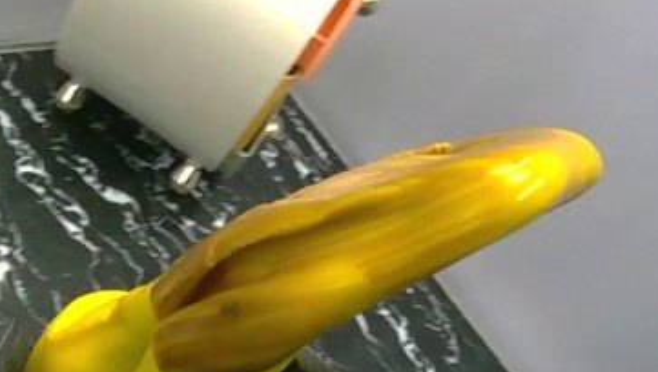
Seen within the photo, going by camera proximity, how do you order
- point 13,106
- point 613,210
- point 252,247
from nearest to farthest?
point 252,247 → point 13,106 → point 613,210

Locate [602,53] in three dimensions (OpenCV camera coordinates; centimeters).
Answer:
(24.0, -11.7, 79.2)

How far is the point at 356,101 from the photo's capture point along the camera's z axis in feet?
3.101

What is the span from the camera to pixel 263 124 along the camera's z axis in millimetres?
651

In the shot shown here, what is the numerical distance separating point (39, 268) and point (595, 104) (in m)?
0.532

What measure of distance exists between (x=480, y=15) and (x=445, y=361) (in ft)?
1.135

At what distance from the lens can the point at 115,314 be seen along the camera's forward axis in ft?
0.378

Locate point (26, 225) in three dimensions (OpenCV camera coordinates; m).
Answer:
(-0.232, 0.029, 0.577)

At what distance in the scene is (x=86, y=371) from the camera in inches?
4.46

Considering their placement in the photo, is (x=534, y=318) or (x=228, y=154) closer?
(x=228, y=154)

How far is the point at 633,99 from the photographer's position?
783 mm

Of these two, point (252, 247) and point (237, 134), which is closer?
point (252, 247)

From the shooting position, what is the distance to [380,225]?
100 millimetres

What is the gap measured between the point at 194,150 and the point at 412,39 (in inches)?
13.15

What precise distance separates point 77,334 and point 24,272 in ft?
1.539

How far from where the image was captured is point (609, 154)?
0.802 metres

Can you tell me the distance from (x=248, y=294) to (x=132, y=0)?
0.516m

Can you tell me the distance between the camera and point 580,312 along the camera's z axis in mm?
836

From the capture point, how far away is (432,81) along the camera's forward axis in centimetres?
88.9

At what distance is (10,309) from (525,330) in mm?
549

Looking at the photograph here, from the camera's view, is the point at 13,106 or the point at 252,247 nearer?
the point at 252,247

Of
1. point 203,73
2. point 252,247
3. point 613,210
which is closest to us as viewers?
point 252,247

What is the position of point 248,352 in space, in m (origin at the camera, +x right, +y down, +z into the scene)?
(-0.011, 0.022, 0.103)
